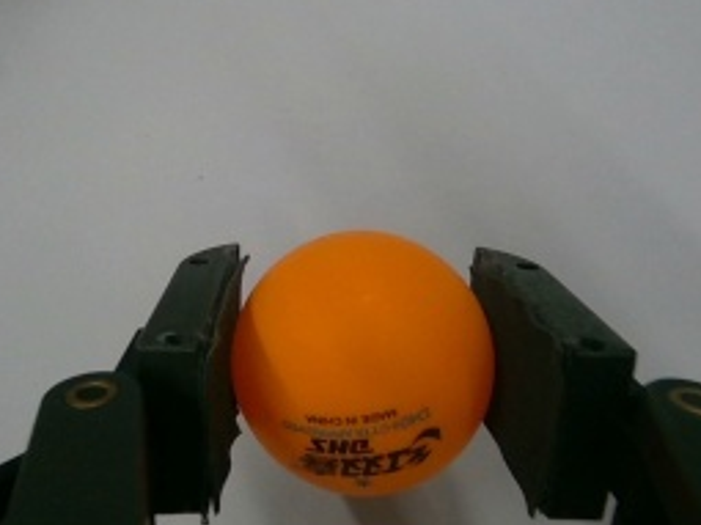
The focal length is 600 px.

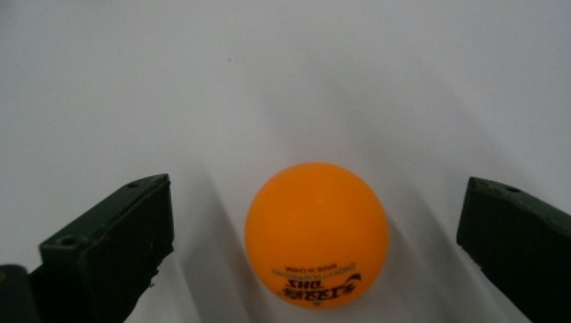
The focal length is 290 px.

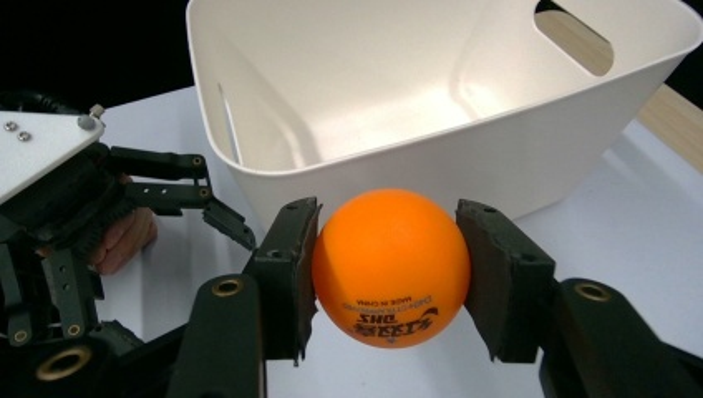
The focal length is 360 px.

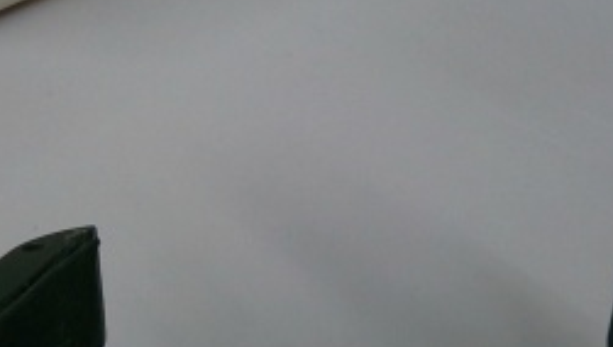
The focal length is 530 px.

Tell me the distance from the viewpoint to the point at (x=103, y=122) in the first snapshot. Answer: 6.8 inches
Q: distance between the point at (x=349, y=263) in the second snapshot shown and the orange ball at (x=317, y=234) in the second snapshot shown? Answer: 0.4 inches
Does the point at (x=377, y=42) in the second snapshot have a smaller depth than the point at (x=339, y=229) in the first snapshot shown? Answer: yes
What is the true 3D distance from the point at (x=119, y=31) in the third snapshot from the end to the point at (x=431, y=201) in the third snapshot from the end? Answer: 6.3 inches
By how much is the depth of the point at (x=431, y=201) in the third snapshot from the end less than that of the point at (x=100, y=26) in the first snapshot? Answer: 3.2 inches
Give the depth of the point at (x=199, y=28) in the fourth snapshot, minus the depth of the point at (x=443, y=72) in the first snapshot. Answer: 3.2 inches
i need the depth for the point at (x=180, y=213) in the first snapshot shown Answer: 6.2 inches
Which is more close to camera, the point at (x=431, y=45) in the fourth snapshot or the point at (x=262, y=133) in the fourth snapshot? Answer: the point at (x=262, y=133) in the fourth snapshot
